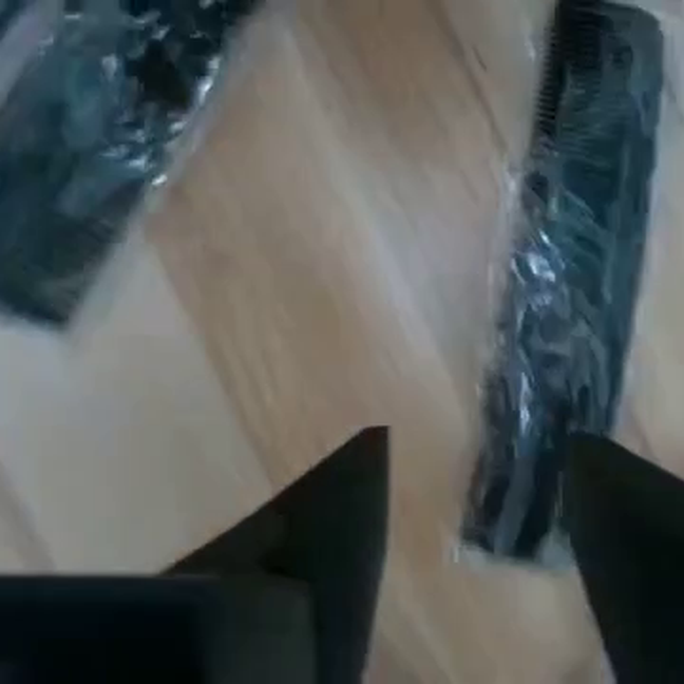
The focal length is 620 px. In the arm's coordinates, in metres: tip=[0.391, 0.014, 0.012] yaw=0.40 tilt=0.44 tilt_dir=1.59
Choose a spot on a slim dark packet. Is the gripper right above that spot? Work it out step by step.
Slim dark packet: pixel (567, 285)
Going straight down, the gripper lands at: (451, 436)
Error right in the image: about 0.023 m
Error up in the image: about 0.031 m
Image right, in the arm's axes = (cos(yaw), sin(yaw)) = (cos(0.40), sin(0.40)) = (0.921, 0.389)
Image up, in the arm's axes = (-sin(yaw), cos(yaw)) = (-0.389, 0.921)
Move = error right * image right + error up * image up = 0.023 * (0.921, 0.389) + 0.031 * (-0.389, 0.921) = (0.009, 0.037) m
Target = tip + move = (0.391, 0.014) + (0.009, 0.037) = (0.400, 0.051) m
Distance to move = sqrt(0.009^2 + 0.037^2) = 0.038 m
Lined up (within 0.02 m)? 0.038 >= 0.02, so no
